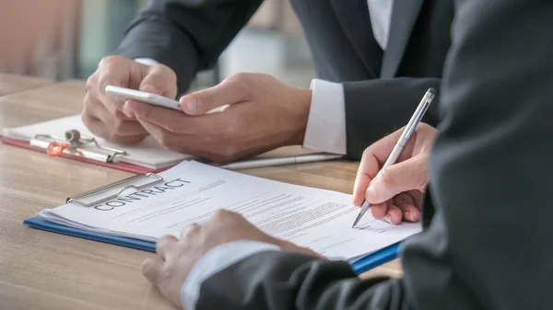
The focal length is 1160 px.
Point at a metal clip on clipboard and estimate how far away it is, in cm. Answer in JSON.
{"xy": [76, 146], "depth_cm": 114.9}
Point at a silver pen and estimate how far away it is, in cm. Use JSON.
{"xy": [401, 143], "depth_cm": 100.1}
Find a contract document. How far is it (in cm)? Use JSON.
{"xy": [239, 197], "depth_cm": 99.5}
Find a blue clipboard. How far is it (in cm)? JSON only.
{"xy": [150, 246], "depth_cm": 89.4}
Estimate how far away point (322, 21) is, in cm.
142.5
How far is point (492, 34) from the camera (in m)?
0.71
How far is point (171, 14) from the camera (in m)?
1.38
